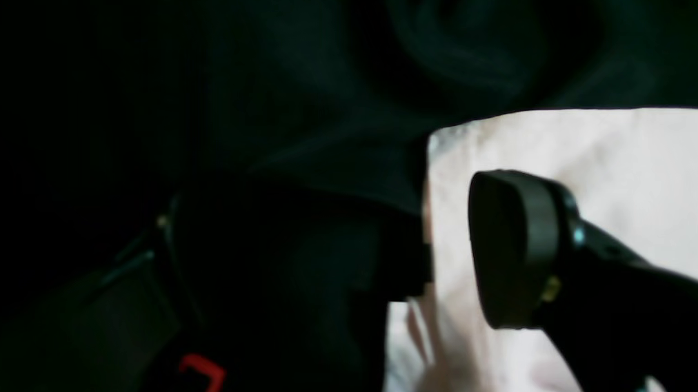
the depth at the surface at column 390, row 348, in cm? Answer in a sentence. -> Its depth is about 21.0 cm.
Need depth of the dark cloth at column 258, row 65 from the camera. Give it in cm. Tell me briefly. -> Depth: 22.5 cm.
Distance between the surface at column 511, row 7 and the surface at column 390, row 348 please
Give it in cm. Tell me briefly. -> Close to 20.2 cm.
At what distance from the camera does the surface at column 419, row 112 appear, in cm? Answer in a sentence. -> That's 21.3 cm.
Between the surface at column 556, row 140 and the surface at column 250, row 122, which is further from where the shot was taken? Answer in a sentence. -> The surface at column 250, row 122 is further away.
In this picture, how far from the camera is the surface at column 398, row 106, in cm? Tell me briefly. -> About 21.5 cm.
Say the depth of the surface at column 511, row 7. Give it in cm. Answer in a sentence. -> It's 20.6 cm away.
